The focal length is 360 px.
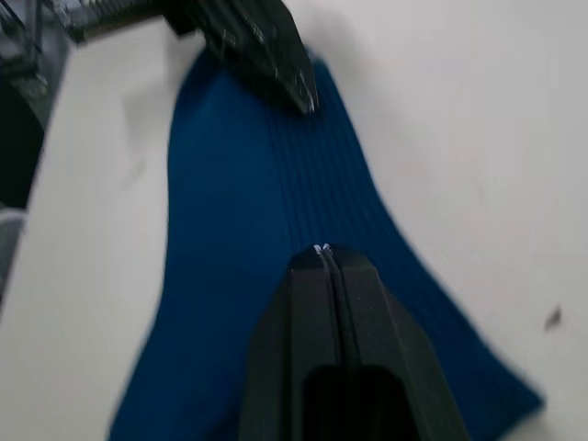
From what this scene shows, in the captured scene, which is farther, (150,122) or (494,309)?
(150,122)

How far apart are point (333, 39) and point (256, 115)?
0.073 metres

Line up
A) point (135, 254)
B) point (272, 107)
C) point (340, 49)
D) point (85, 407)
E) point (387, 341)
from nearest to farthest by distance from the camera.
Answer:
point (387, 341) → point (85, 407) → point (135, 254) → point (272, 107) → point (340, 49)

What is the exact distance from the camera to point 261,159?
13.4cm

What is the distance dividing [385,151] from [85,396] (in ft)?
0.415

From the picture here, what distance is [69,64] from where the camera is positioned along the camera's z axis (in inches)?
8.05

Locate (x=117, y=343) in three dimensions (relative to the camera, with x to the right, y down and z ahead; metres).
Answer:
(-0.054, 0.038, 0.108)

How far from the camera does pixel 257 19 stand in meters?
0.129

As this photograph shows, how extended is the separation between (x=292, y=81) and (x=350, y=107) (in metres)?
0.032

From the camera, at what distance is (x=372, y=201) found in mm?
121

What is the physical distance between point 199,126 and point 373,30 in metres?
0.109

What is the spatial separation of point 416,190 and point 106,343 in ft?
0.370

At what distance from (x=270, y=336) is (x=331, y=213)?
0.061 m

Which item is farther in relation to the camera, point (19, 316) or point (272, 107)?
point (272, 107)

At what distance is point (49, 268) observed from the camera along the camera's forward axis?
12.7cm

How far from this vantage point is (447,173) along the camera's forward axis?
0.130 meters

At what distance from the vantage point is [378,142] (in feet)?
0.460

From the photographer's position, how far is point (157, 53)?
0.200 metres

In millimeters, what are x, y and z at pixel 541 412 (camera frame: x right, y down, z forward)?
(59, 46, 84)

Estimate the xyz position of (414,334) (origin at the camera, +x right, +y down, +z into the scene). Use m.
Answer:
(0.021, 0.021, 0.063)

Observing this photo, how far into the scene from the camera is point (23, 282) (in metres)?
0.124

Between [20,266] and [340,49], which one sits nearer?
[20,266]

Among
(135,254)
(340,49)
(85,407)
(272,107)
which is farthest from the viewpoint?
(340,49)
